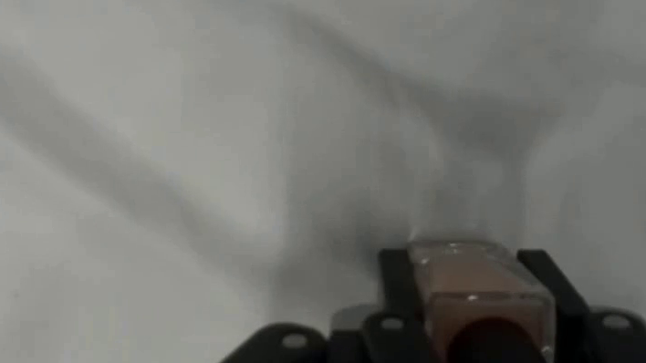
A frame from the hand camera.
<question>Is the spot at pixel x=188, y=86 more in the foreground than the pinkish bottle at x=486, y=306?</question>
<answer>no</answer>
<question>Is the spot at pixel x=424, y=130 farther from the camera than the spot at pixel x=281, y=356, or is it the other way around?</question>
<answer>the spot at pixel x=424, y=130</answer>
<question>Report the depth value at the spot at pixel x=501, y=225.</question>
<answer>about 0.179 metres</answer>
